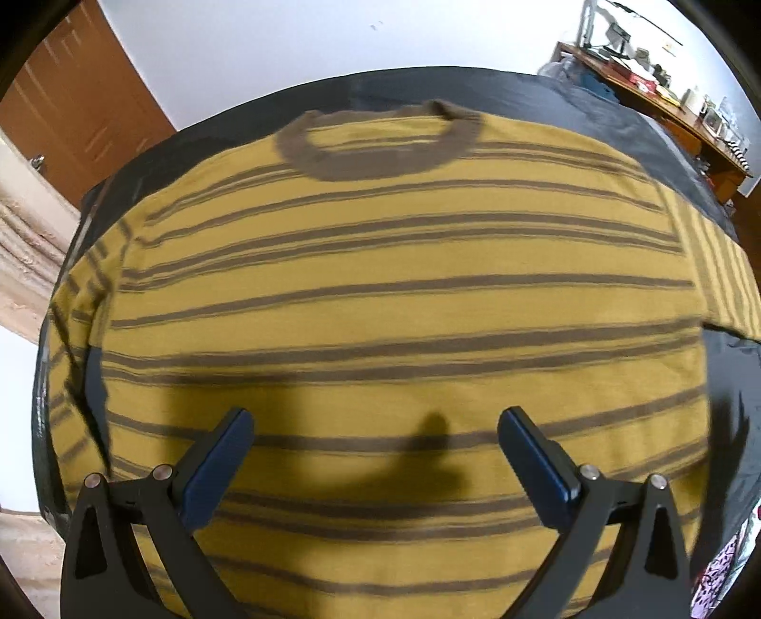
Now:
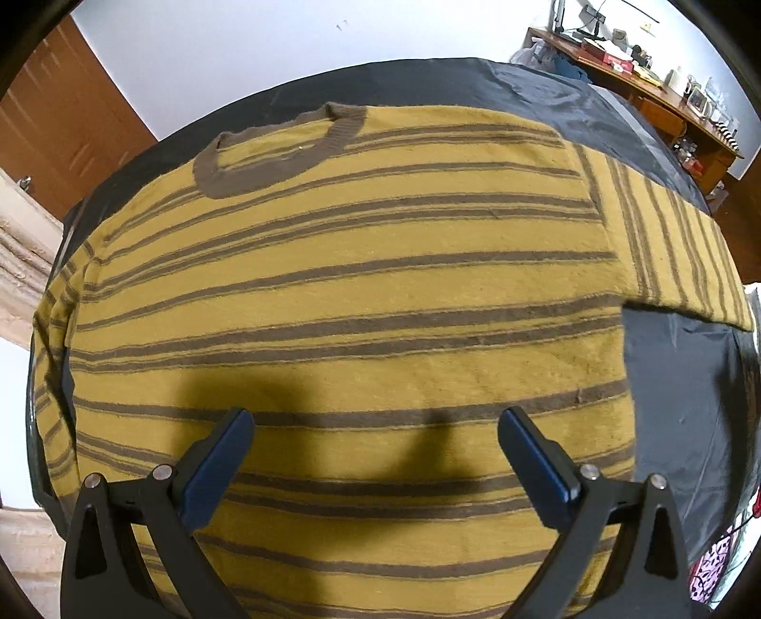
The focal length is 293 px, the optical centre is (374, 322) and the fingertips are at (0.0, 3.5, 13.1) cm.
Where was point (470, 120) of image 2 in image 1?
[576, 145]
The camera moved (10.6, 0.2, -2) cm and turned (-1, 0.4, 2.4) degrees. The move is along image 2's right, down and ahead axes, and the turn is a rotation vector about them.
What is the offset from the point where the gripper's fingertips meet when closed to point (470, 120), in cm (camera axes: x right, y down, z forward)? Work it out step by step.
Match in image 1: (576, 145)
Lens distortion: too large to triangulate
Depth by eye ≈ 22.3 cm
Right of the camera ≈ 9.3 cm
Down from the camera ≈ -19.5 cm
From the fingertips = (right, down, depth) − fingertips = (9.3, -19.5, 22.3) − (0.0, 3.5, 13.1) = (9.3, -23.0, 9.2) cm
Would the fingertips close on that exact spot? no
